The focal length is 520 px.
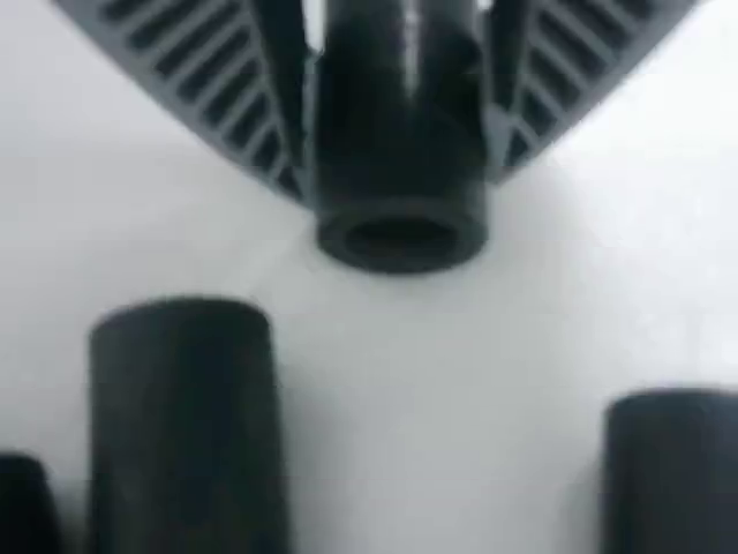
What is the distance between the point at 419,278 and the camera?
0.124 meters

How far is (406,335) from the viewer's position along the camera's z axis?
0.130 meters

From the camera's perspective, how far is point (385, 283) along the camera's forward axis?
4.96 inches

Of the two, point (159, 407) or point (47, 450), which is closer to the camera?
point (159, 407)

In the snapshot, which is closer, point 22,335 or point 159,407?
point 159,407

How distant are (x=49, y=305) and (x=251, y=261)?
0.058 metres

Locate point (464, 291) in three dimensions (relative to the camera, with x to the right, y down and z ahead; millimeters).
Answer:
(20, 3, 125)

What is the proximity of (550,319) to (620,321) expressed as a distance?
0.016 m

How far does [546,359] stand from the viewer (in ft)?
0.424

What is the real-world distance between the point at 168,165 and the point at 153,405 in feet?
0.185

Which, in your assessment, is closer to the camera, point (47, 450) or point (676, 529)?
point (676, 529)

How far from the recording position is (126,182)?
12.3 centimetres

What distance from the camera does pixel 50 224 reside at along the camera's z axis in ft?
0.424

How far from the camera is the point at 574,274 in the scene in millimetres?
121

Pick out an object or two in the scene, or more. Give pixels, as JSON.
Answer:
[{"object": "black sleeve", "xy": [400, 196]}]

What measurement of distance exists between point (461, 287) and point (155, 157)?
3.06 inches

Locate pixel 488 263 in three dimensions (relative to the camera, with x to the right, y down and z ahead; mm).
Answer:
(25, -3, 122)

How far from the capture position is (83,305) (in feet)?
0.449
